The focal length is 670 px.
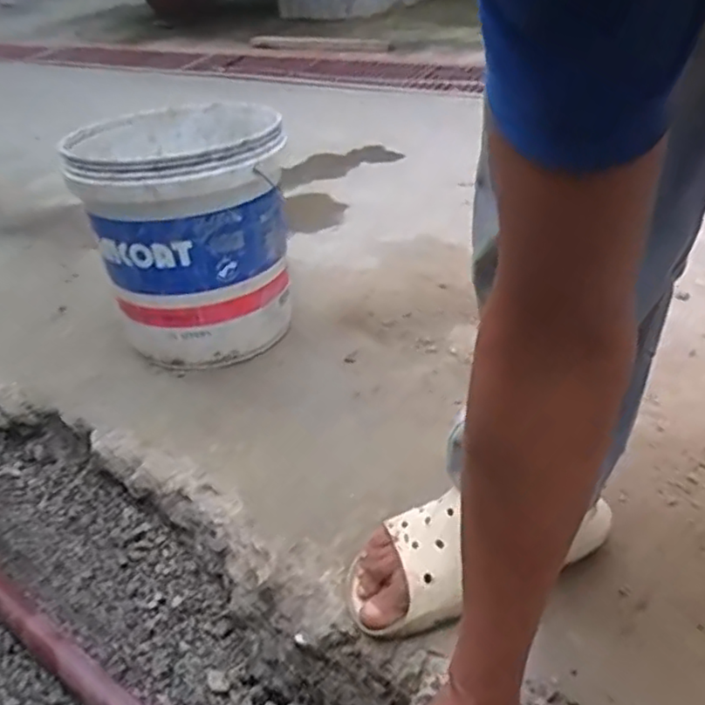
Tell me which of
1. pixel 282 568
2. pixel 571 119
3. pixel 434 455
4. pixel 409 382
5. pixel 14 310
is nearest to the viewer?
pixel 571 119

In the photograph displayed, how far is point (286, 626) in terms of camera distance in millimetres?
645

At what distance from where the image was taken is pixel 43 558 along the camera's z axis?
0.82m

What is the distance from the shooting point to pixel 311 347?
1013 millimetres

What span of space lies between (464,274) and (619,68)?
3.213ft

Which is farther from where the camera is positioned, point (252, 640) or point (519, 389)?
point (252, 640)

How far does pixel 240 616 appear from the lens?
0.70 m

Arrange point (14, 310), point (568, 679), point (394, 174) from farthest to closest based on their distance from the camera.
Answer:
1. point (394, 174)
2. point (14, 310)
3. point (568, 679)

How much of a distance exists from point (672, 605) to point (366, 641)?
27.9 centimetres

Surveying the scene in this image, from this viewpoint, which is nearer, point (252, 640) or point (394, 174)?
point (252, 640)

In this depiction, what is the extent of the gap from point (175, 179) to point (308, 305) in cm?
35.5

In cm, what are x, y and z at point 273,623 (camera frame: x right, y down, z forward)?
(-7.8, 26.8, 66.3)

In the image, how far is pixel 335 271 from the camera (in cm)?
122.0

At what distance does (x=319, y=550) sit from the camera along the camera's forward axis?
685 mm

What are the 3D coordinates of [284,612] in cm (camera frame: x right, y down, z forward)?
(-6.7, 25.4, 65.4)

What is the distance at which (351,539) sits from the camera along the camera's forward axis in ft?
2.27

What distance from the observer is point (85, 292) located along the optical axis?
48.72 inches

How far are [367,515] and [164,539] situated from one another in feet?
0.85

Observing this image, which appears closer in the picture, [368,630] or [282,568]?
[368,630]

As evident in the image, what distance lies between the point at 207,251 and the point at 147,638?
1.539ft

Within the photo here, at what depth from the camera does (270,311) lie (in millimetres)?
999

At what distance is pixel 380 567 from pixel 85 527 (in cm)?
44.3

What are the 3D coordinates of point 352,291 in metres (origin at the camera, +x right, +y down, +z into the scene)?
(-0.001, -0.105, 1.146)
